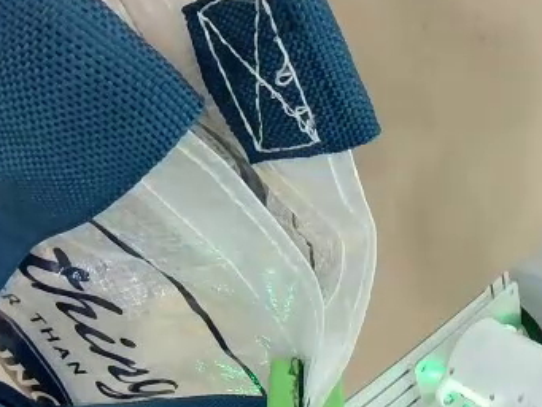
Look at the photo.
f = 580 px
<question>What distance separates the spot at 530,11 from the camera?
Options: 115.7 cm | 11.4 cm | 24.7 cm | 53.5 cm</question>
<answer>53.5 cm</answer>
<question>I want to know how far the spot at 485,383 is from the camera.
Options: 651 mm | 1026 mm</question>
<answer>651 mm</answer>
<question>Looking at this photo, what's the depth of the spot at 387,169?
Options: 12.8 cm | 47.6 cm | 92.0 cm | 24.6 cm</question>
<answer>47.6 cm</answer>
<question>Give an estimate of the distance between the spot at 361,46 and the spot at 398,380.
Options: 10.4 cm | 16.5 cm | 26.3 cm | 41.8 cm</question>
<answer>41.8 cm</answer>
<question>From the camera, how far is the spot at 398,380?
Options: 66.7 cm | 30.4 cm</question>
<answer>66.7 cm</answer>
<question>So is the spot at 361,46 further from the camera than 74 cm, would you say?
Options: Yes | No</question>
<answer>No</answer>
